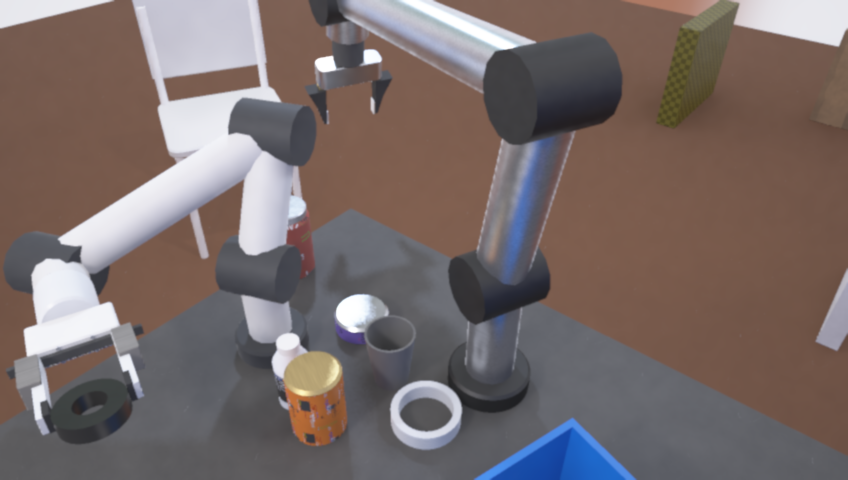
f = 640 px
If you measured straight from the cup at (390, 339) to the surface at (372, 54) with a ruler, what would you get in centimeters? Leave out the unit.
48.7

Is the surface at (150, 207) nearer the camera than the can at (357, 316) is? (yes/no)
yes

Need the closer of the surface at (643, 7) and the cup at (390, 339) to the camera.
cup at (390, 339)

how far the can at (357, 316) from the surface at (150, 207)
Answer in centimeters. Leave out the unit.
34.3

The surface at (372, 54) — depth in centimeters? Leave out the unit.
108.5

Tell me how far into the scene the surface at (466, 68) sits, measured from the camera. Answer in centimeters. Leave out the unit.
67.2

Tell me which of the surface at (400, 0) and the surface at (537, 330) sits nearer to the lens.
surface at (400, 0)

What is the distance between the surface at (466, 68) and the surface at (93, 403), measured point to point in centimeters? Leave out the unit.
50.5

